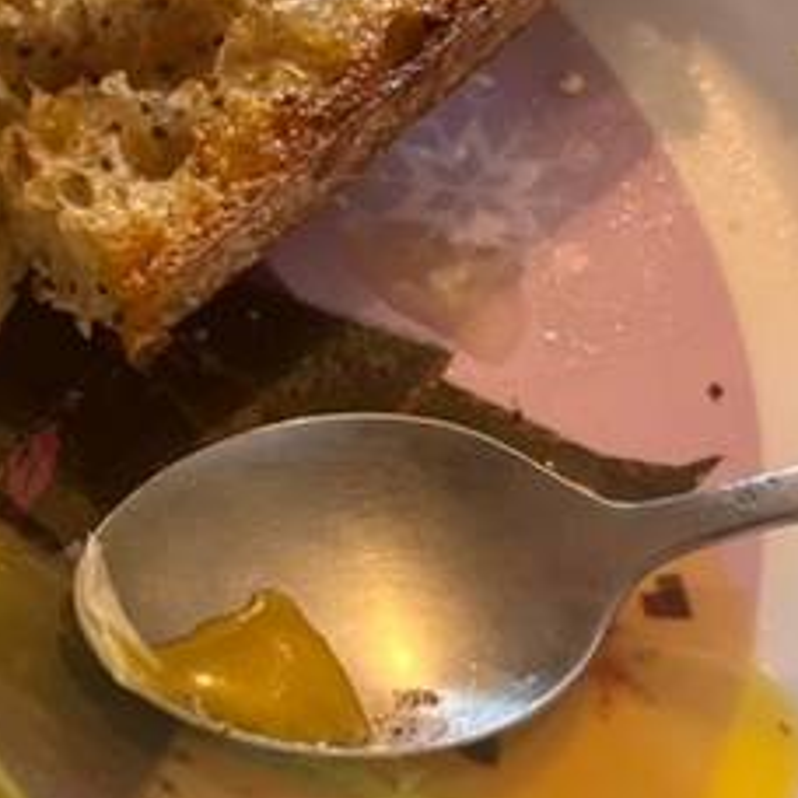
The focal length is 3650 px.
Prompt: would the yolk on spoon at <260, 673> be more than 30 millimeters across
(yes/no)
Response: no

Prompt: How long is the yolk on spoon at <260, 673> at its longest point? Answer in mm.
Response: approximately 21 millimeters

